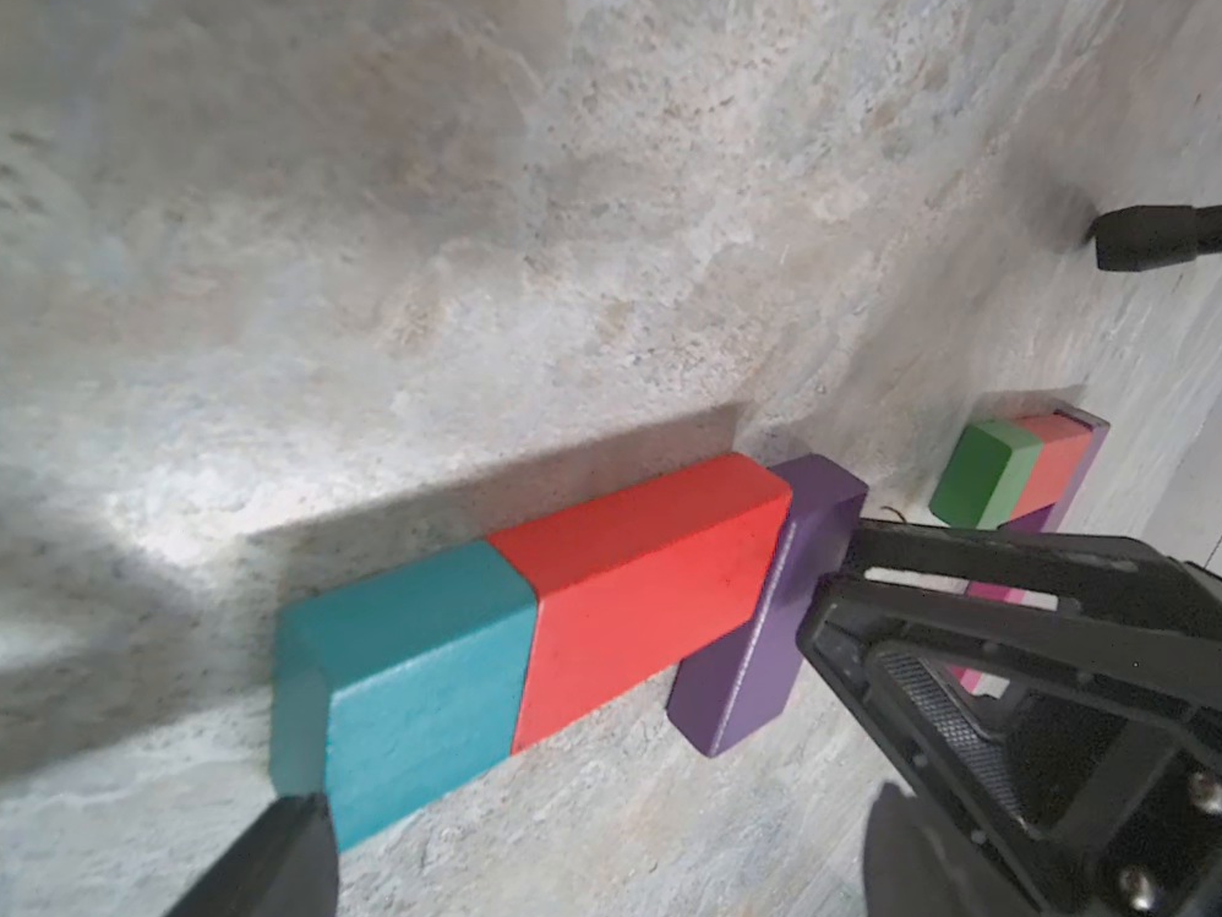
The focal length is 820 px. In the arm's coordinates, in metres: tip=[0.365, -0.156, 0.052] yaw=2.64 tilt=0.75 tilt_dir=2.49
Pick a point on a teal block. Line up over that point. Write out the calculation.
Teal block: pixel (397, 688)
Spot straight below the gripper: (488, 693)
Offset right in the picture: about -0.012 m
Offset up in the picture: about 0.011 m
Picture right, in the arm's axes = (cos(yaw), sin(yaw)) = (cos(2.64), sin(2.64)) = (-0.877, 0.481)
Picture up, in the arm's axes = (-sin(yaw), cos(yaw)) = (-0.481, -0.877)
Move = offset right * picture right + offset up * picture up = -0.012 * (-0.877, 0.481) + 0.011 * (-0.481, -0.877) = (0.005, -0.015) m
Target = tip + move = (0.365, -0.156) + (0.005, -0.015) = (0.370, -0.171) m
Length of the move = sqrt(0.005^2 + (-0.015)^2) = 0.016 m
Lined up before moving (within 0.02 m)? 0.016 < 0.02, so yes
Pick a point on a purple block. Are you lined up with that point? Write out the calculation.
Purple block: pixel (731, 683)
Spot straight below the gripper: (488, 693)
Offset right in the picture: about 0.057 m
Offset up in the picture: about -0.051 m
Picture right, in the arm's axes = (cos(yaw), sin(yaw)) = (cos(2.64), sin(2.64)) = (-0.877, 0.481)
Picture up, in the arm's axes = (-sin(yaw), cos(yaw)) = (-0.481, -0.877)
Move = offset right * picture right + offset up * picture up = 0.057 * (-0.877, 0.481) + (-0.051) * (-0.481, -0.877) = (-0.025, 0.072) m
Target = tip + move = (0.365, -0.156) + (-0.025, 0.072) = (0.340, -0.084) m
Length of the move = sqrt((-0.025)^2 + 0.072^2) = 0.076 m
Lined up (within 0.02 m)? 0.076 >= 0.02, so no
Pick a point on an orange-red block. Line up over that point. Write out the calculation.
Orange-red block: pixel (642, 566)
Spot straight below the gripper: (488, 693)
Offset right in the picture: about 0.029 m
Offset up in the picture: about 0.002 m
Picture right, in the arm's axes = (cos(yaw), sin(yaw)) = (cos(2.64), sin(2.64)) = (-0.877, 0.481)
Picture up, in the arm's axes = (-sin(yaw), cos(yaw)) = (-0.481, -0.877)
Move = offset right * picture right + offset up * picture up = 0.029 * (-0.877, 0.481) + 0.002 * (-0.481, -0.877) = (-0.026, 0.012) m
Target = tip + move = (0.365, -0.156) + (-0.026, 0.012) = (0.339, -0.144) m
Length of the move = sqrt((-0.026)^2 + 0.012^2) = 0.029 m
Lined up before moving (within 0.02 m)? 0.029 >= 0.02, so no
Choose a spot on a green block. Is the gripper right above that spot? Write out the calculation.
Green block: pixel (993, 459)
Spot straight below the gripper: (488, 693)
Offset right in the picture: about 0.177 m
Offset up in the picture: about -0.060 m, ignoring height (the point only appears above the landing spot because of the viewpoint)
Picture right, in the arm's axes = (cos(yaw), sin(yaw)) = (cos(2.64), sin(2.64)) = (-0.877, 0.481)
Picture up, in the arm's axes = (-sin(yaw), cos(yaw)) = (-0.481, -0.877)
Move = offset right * picture right + offset up * picture up = 0.177 * (-0.877, 0.481) + (-0.060) * (-0.481, -0.877) = (-0.126, 0.138) m
Target = tip + move = (0.365, -0.156) + (-0.126, 0.138) = (0.239, -0.018) m
Length of the move = sqrt((-0.126)^2 + 0.138^2) = 0.187 m
Lined up (within 0.02 m)? 0.187 >= 0.02, so no
